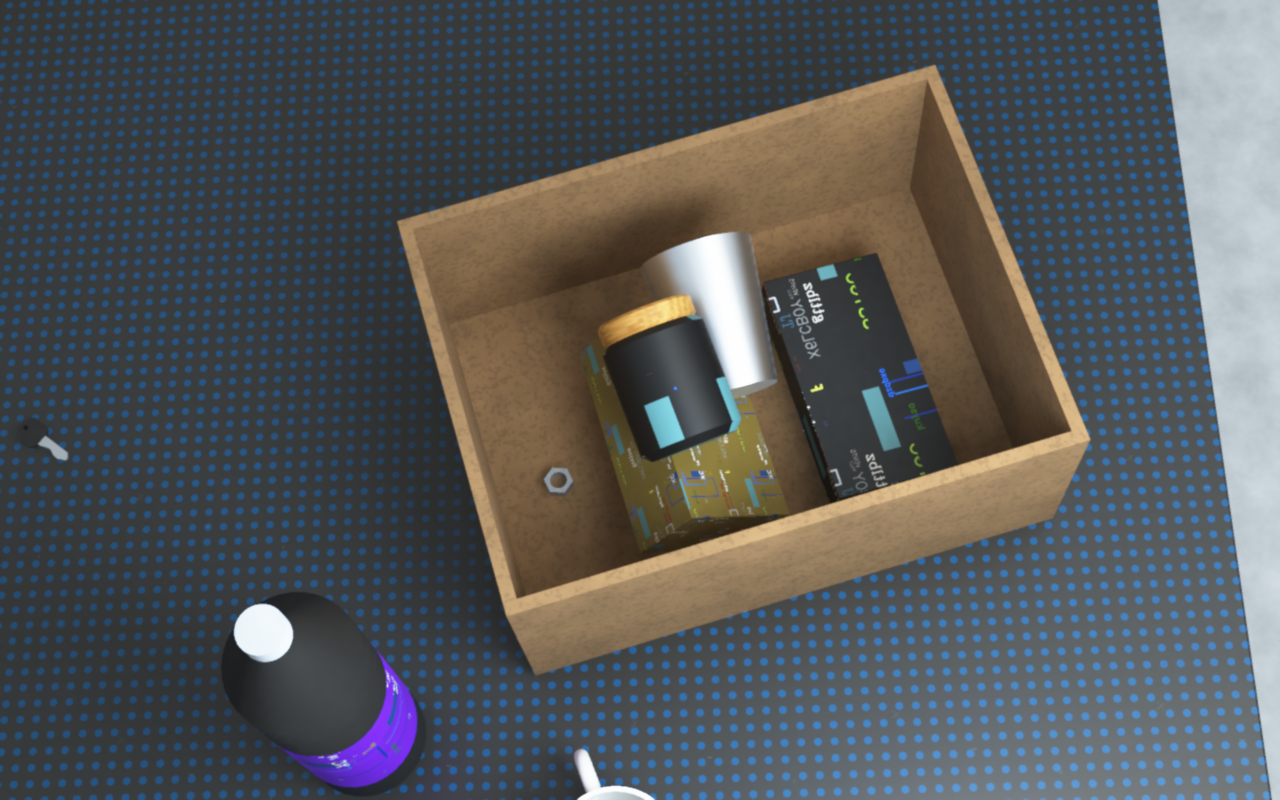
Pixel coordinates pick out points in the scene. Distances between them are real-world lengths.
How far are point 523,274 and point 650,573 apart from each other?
1.032ft

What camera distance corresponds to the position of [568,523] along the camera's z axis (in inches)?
55.50

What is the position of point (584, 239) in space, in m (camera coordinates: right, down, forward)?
(-0.042, -0.121, 1.411)

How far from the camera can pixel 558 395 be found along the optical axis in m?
1.448

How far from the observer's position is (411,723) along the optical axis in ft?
4.276

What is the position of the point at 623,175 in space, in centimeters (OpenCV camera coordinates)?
(-1.2, -16.0, 133.8)

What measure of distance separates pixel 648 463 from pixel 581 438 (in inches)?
4.63

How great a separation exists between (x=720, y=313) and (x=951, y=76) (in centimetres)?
36.0

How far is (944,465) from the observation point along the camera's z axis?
1.368 m

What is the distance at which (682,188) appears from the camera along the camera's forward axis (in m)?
1.382

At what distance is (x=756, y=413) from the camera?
4.701ft

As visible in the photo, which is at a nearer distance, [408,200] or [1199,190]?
[408,200]

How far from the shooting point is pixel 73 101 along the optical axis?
1.574 m

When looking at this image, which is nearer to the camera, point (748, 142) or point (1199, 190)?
point (748, 142)

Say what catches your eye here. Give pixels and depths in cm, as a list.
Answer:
- nut (555, 474): 141.8 cm
- key (39, 438): 146.0 cm

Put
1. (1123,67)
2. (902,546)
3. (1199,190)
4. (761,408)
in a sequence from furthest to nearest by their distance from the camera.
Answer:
(1199,190), (1123,67), (761,408), (902,546)

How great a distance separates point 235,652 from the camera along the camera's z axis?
1.117 metres

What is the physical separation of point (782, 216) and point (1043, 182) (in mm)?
212
